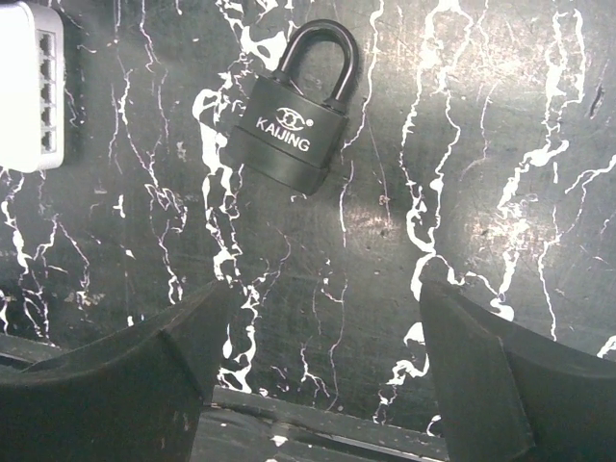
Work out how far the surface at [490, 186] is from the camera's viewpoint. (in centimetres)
23.2
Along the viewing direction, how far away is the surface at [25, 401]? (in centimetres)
5.1
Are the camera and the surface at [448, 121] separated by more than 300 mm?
nope
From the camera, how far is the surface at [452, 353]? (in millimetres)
106
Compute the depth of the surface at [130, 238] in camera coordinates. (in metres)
0.304
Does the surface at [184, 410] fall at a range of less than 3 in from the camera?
nope
